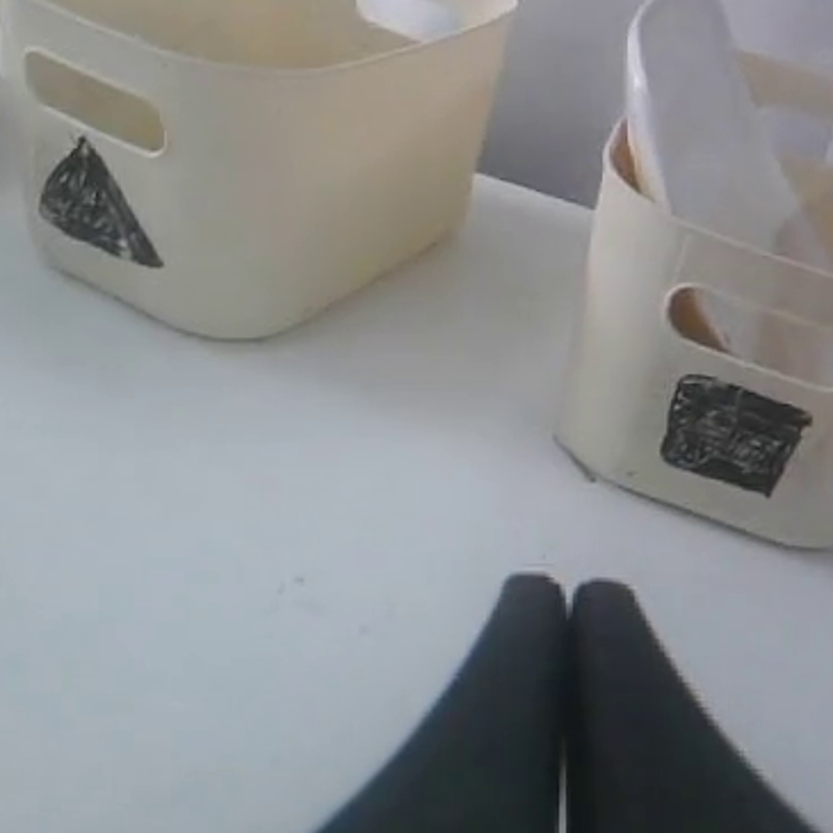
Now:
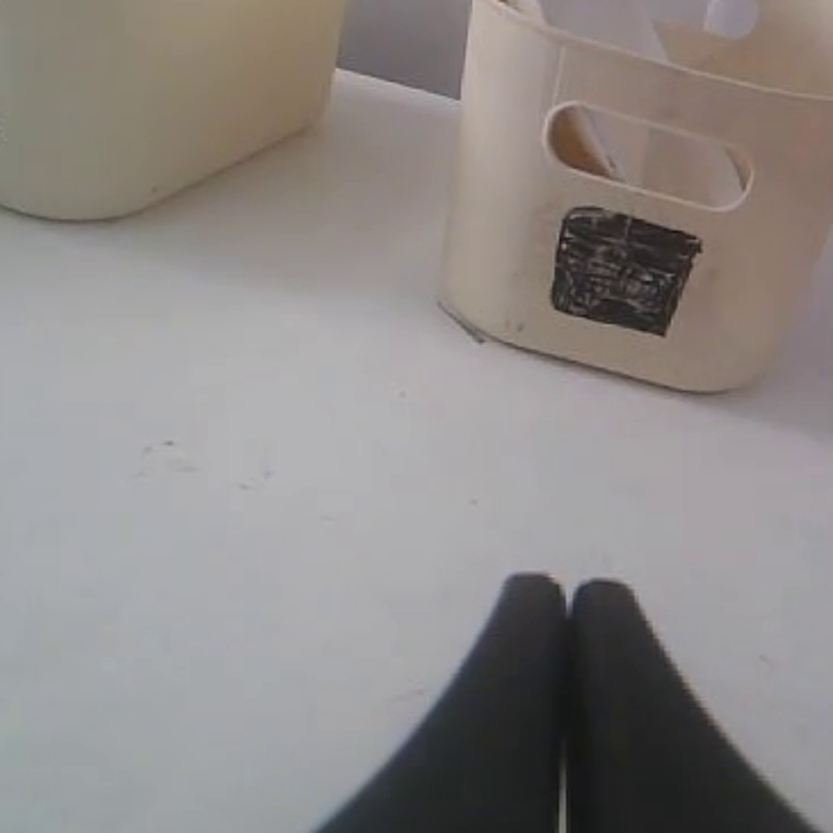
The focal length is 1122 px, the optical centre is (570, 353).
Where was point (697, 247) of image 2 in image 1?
[806, 421]
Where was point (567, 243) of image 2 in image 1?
[679, 404]
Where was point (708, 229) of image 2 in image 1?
[818, 406]
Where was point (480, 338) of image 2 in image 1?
[593, 477]
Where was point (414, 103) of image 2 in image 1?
[544, 212]
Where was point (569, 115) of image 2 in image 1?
[688, 293]
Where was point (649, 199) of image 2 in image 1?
[761, 375]
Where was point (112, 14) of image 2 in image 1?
[277, 168]
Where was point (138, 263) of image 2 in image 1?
[281, 386]
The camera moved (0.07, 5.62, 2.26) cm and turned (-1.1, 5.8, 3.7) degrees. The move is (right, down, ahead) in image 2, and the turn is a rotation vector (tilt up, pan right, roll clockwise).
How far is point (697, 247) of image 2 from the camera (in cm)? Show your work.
Same point in image 1: (806, 421)
Lens distortion: small
Without the rotation = (806, 421) rotated by (1.1, -5.8, -3.7) degrees = (693, 387)
Shift in y = 387 − 247 = 140 px
Pixels from centre = 387 − 353 = 34 px
Depth = (focal length × move down − pixels from centre × move ahead) / shift = (1122 × 5.62 − 34 × 2.26) / 140 = (6305.64 − 76.84) / 140 = 6228.8 / 140 = 44.5 cm
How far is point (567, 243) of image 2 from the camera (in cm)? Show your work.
Same point in image 1: (679, 404)
Lens distortion: small
Without the rotation = (679, 404) rotated by (1.1, -5.8, -3.7) degrees = (567, 379)
Shift in y = 379 − 243 = 136 px
Pixels from centre = 379 − 353 = 26 px
Depth = (focal length × move down − pixels from centre × move ahead) / shift = (1122 × 5.62 − 26 × 2.26) / 136 = (6305.64 − 58.76) / 136 = 6246.88 / 136 = 45.9 cm
